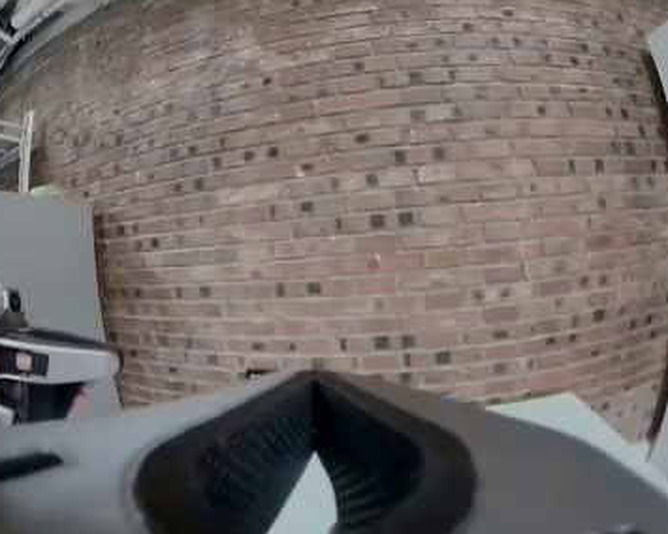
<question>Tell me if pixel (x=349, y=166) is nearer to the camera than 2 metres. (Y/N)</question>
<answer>Y</answer>
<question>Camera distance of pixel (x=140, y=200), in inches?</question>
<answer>The depth is 34.2 inches.</answer>
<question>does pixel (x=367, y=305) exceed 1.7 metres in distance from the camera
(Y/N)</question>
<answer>N</answer>
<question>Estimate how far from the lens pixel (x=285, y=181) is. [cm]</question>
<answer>About 79.6 centimetres.</answer>
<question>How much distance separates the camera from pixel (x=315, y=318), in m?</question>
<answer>That's 0.839 metres.</answer>
